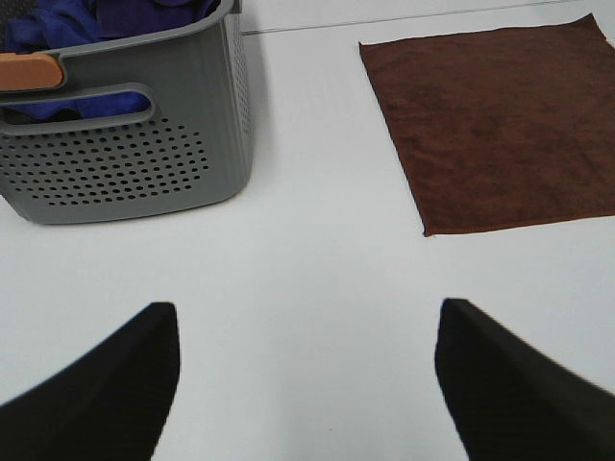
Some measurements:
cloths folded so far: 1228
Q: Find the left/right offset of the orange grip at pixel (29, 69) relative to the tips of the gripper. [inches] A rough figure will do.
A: To line the gripper up with the orange grip at pixel (29, 69), it needs to move 7 in left.
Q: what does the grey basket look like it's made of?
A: Plastic, by the look of it
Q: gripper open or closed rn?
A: Open
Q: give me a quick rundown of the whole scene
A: A grey basket with blue fabric in it sits at the upper left of a white surface, with an orange piece at its handle opening. A brown cloth is laid flat at the upper right. Two dark, blurry gripper fingers come in from the bottom corners, and the surface between them is clear.
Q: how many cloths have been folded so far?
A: 1228 cloths
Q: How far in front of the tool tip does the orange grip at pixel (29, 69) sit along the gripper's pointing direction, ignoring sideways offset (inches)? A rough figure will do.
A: The along-axis distance from the fingertips to the orange grip at pixel (29, 69) works out to 9 in.
